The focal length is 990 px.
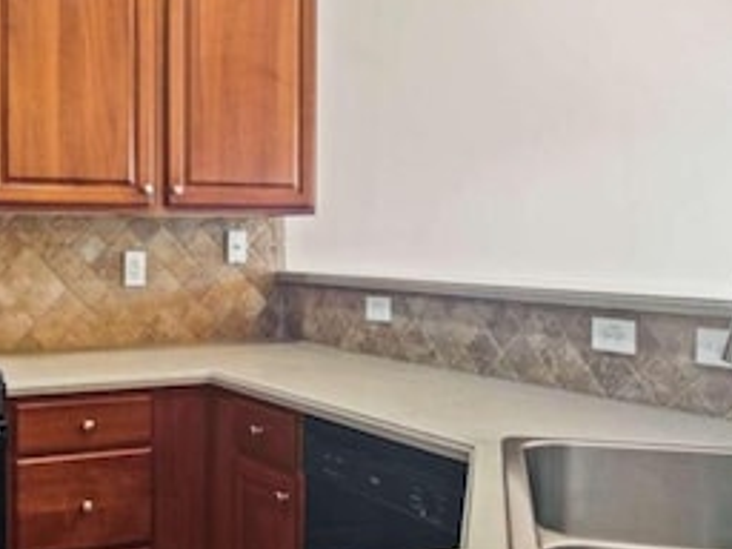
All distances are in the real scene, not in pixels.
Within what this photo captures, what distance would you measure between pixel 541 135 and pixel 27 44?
2.48m

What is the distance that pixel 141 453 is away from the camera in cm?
276

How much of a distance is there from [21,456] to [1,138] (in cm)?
94

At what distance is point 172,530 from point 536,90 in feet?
8.73

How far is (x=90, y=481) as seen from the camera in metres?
2.67

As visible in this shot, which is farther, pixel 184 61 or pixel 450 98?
pixel 450 98

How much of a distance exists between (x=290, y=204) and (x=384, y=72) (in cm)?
96

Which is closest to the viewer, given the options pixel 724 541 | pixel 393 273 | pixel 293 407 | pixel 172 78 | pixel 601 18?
pixel 724 541

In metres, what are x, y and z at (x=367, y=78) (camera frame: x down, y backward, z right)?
(-0.79, -4.05, -0.01)

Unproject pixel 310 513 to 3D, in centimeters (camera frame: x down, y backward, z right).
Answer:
(59, -250, -15)

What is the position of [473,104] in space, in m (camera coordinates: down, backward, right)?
(-0.72, -4.37, 0.43)

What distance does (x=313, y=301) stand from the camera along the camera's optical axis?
3.64 m

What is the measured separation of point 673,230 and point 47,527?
3460mm

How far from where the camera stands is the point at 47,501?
2.60m

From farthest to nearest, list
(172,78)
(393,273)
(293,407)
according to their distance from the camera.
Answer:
(393,273) > (172,78) > (293,407)

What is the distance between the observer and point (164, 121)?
3.11 metres

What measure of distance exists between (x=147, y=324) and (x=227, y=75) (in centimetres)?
91

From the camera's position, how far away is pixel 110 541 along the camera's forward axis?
271 centimetres

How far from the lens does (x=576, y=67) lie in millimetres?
4700

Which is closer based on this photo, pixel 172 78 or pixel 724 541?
pixel 724 541

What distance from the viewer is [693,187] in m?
5.12

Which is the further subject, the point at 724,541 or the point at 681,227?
the point at 681,227

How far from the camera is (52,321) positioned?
10.6 ft
